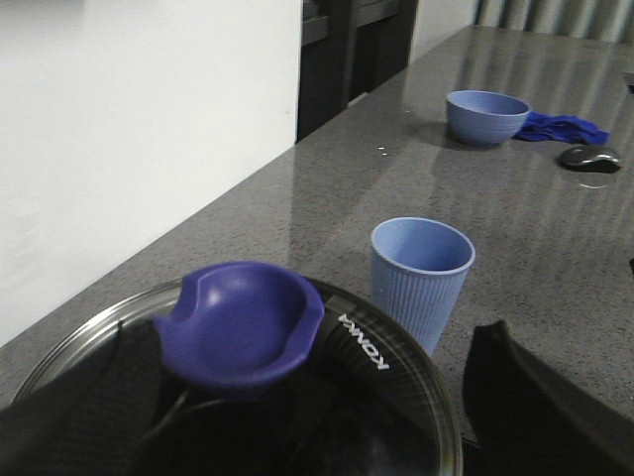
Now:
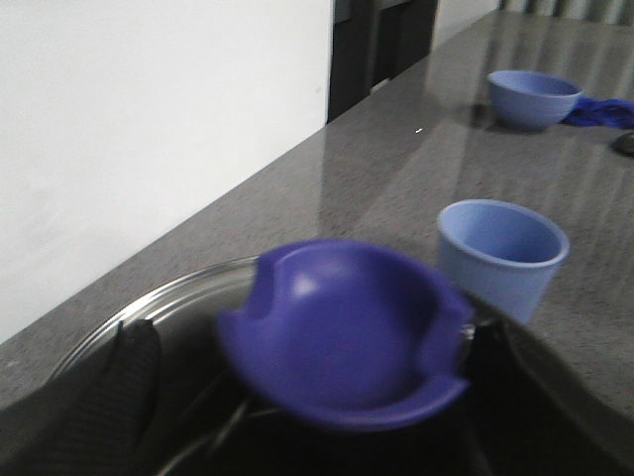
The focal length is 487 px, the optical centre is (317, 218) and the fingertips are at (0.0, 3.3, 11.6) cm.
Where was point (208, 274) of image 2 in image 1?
[160, 290]
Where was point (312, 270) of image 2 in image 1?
[222, 285]
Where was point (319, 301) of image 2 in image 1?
[225, 308]
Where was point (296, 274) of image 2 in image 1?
[210, 289]
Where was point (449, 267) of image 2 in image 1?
[379, 276]
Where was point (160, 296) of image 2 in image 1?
[117, 310]
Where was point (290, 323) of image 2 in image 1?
[203, 324]
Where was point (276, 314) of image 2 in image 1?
[194, 319]
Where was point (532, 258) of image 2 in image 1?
[445, 266]
